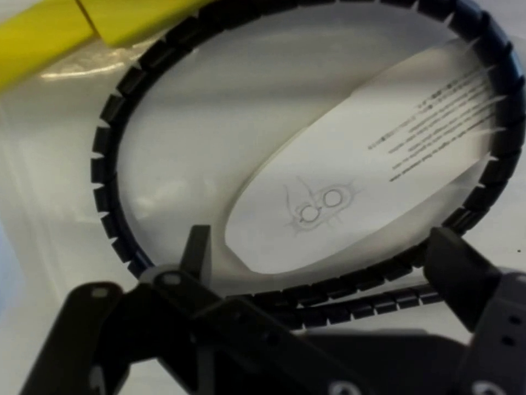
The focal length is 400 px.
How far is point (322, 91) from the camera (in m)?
0.163
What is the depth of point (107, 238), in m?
0.192
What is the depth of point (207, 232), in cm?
14.8
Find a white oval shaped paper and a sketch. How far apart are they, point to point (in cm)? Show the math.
White oval shaped paper: pixel (398, 140), depth ≈ 17.2 cm
Sketch: pixel (330, 201), depth ≈ 18.4 cm
Difference in the image plane ≈ 3.7 cm
Depth difference = 18.4 − 17.2 = 1.2 cm
Straight-line distance = √(difference in the image plane² + depth difference²) = √(3.7² + 1.2²) = 3.9 cm
